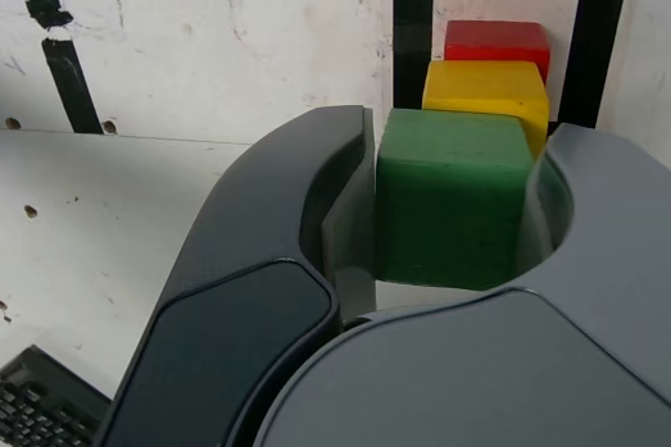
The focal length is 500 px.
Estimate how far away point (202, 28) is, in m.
0.245
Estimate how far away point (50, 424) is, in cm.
42.9
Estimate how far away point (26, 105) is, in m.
0.287
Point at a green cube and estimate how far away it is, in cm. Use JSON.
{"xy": [453, 168], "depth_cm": 11.8}
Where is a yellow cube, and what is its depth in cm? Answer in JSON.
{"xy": [493, 87], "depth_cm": 16.4}
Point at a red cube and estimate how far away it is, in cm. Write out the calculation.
Pixel: (472, 40)
Edges: (446, 31), (550, 55)
Span in the image = √((550 − 446)² + (55 − 31)²) = 107 px
Actual span ≈ 4.3 cm
Depth = focal length × actual span ÷ span in the image = 500 × 4.3 ÷ 107 = 20.1 cm
